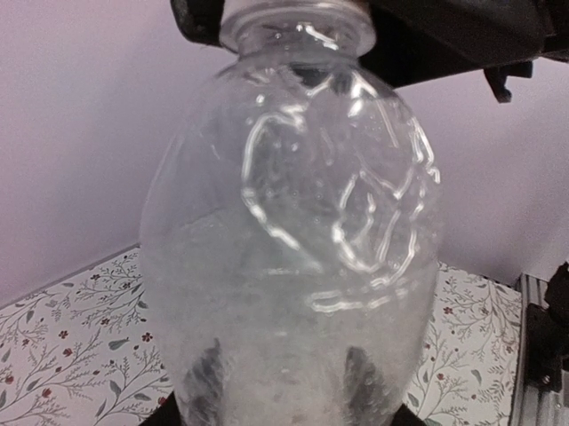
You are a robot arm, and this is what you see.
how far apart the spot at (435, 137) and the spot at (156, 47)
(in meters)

0.597 m

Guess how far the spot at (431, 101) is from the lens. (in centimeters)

54.1 cm

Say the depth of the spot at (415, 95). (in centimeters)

55.5 cm

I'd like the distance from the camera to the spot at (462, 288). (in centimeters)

49.1 cm

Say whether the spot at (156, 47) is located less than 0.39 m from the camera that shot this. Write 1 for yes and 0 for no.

0

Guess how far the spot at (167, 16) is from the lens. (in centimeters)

50.0 cm

